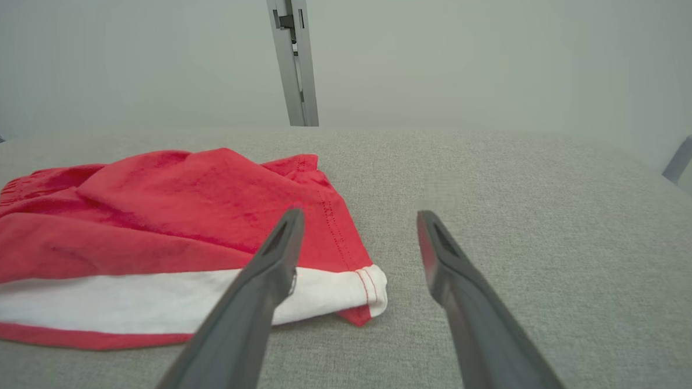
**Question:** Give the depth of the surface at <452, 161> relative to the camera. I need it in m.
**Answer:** 0.325

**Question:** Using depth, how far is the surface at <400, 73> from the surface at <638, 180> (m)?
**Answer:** 0.479

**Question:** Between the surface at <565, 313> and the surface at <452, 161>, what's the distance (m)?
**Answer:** 0.186

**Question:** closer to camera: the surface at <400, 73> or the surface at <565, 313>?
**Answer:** surface at <565, 313>

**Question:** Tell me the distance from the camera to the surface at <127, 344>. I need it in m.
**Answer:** 0.171

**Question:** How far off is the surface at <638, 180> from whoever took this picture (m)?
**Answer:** 0.294

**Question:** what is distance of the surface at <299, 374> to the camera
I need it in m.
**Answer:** 0.159

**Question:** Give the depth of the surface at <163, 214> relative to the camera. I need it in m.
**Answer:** 0.209

